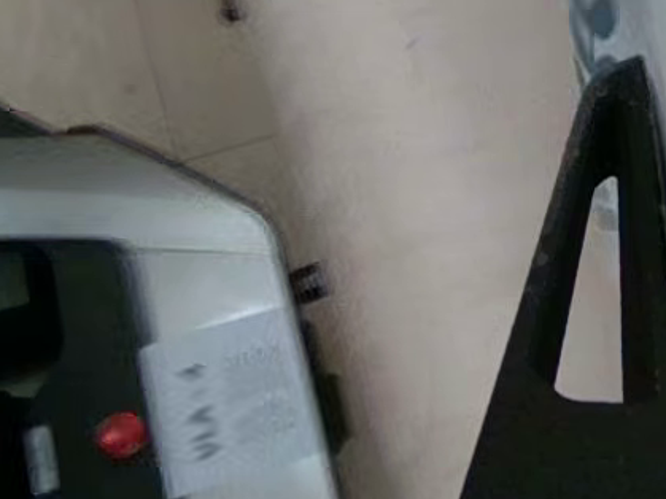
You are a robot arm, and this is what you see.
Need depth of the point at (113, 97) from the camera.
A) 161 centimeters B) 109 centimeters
B
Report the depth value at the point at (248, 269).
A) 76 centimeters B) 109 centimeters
A
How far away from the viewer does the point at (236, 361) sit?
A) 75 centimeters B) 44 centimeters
A
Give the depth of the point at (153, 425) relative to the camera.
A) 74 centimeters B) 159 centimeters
A
